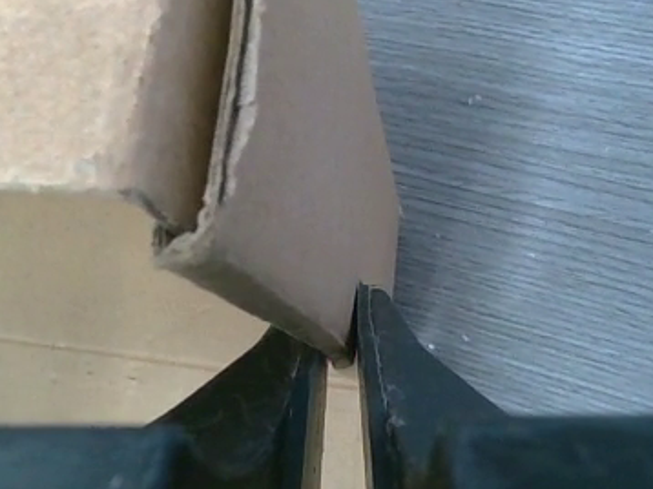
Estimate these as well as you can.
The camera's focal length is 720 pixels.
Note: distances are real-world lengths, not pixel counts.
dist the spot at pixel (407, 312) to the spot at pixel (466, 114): 0.071 m
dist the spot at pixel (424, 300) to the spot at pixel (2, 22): 0.194 m
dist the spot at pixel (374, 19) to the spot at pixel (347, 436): 0.147 m
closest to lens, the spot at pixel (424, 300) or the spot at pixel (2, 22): The spot at pixel (2, 22)
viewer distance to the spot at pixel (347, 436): 0.233 m
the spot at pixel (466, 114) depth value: 0.245 m
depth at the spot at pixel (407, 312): 0.246 m
